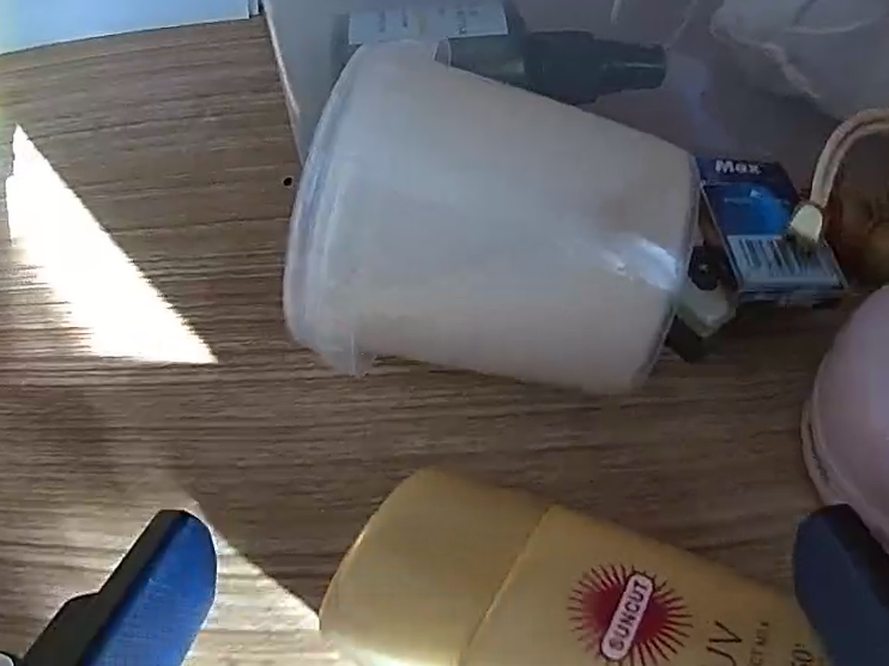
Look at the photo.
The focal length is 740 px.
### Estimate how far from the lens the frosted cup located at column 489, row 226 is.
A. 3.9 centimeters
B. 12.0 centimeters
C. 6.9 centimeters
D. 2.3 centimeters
B

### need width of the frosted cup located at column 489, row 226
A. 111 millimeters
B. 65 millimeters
B

